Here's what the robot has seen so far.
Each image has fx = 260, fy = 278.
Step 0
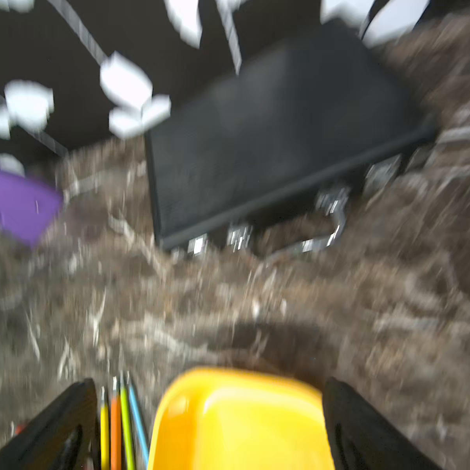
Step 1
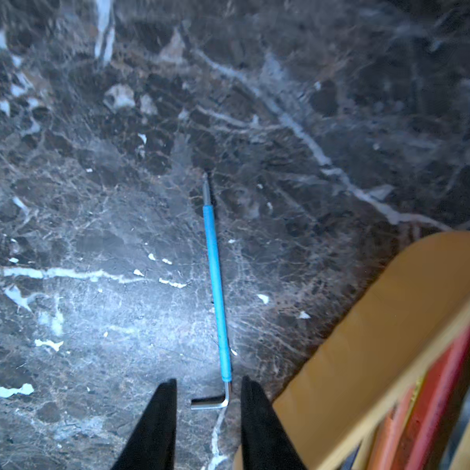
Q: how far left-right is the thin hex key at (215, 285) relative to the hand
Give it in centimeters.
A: Right by 0.5 cm.
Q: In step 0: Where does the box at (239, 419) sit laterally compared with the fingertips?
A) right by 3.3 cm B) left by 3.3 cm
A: A) right by 3.3 cm
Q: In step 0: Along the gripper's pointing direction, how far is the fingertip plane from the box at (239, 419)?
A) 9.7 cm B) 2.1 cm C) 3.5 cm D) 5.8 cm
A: A) 9.7 cm
